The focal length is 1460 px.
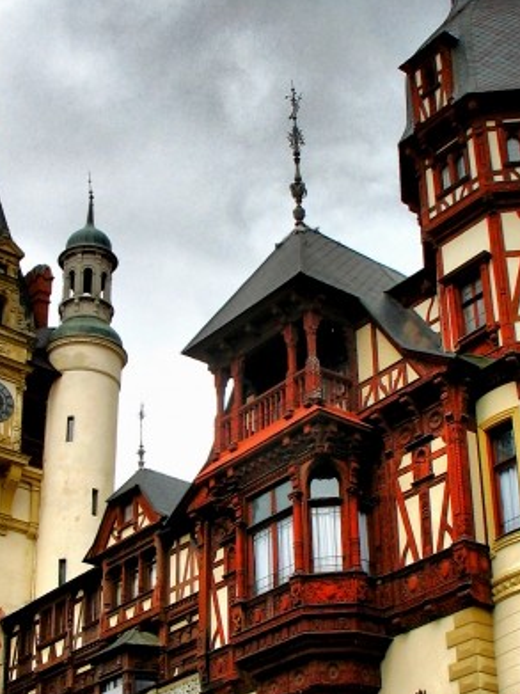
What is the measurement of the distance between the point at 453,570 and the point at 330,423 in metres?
4.09

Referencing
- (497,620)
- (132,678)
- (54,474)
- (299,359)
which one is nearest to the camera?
(497,620)

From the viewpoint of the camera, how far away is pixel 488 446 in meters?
27.6

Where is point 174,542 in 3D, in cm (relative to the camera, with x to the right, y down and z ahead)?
(-228, 523, 3872)

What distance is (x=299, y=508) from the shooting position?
28462 millimetres

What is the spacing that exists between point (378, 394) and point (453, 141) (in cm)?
565

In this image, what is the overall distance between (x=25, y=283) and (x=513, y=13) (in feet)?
85.5

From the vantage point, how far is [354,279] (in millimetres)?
32349

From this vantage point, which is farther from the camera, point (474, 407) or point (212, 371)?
point (212, 371)

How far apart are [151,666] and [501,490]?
14.4 metres

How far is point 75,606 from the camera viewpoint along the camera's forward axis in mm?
42892

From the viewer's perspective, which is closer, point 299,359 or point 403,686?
point 403,686

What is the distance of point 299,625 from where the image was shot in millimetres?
27180

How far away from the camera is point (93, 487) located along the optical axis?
49107 mm

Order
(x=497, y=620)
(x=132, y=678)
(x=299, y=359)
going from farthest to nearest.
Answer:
(x=132, y=678) → (x=299, y=359) → (x=497, y=620)

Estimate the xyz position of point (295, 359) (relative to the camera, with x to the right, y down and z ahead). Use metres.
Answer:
(0.75, 0.27, 30.79)

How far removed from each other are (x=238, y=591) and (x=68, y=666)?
14185 millimetres

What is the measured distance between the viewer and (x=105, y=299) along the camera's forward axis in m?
54.0

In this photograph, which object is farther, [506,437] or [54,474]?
[54,474]

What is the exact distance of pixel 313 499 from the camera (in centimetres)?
2877

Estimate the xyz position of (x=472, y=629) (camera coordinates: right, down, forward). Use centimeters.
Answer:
(380, 503, 2577)

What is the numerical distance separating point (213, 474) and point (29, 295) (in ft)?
82.0

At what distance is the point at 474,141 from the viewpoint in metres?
30.4
